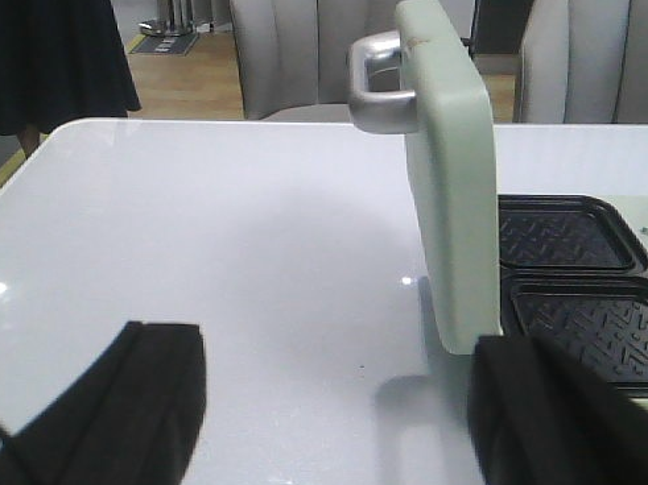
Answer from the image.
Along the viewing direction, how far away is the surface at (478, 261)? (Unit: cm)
33.3 cm
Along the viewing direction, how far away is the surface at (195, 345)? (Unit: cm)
10.5 cm
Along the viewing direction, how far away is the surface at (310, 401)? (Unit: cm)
46.7 cm
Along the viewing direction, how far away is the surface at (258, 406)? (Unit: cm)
46.3 cm
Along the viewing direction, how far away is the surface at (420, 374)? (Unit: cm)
48.6 cm
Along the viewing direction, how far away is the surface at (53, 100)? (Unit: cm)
200.3 cm
